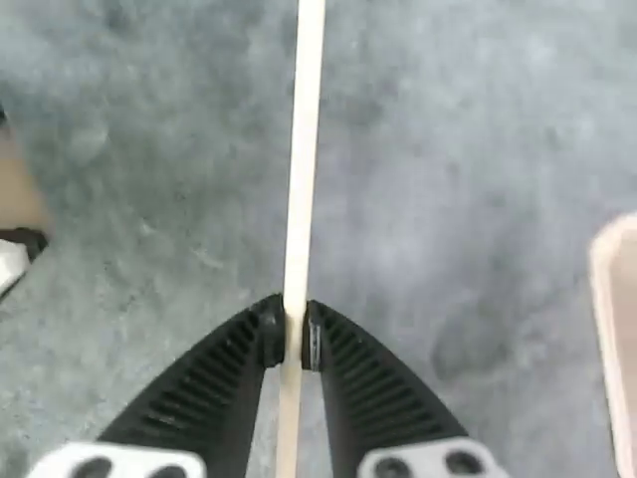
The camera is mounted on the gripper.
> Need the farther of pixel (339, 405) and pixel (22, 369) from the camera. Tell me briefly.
Pixel (22, 369) is the farther one.
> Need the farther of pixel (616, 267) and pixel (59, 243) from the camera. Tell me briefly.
Pixel (616, 267) is the farther one.
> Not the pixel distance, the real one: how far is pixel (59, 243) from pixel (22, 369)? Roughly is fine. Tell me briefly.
Somewhere around 6 centimetres.
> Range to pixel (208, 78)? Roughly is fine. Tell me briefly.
Roughly 17 centimetres from the viewpoint.
